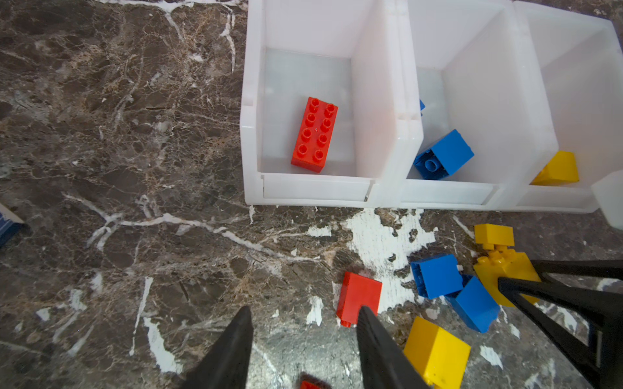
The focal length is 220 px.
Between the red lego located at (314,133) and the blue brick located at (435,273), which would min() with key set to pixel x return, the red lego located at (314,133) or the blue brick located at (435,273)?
the red lego
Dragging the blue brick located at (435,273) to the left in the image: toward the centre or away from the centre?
toward the centre
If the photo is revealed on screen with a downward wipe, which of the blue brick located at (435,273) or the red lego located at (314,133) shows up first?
the red lego
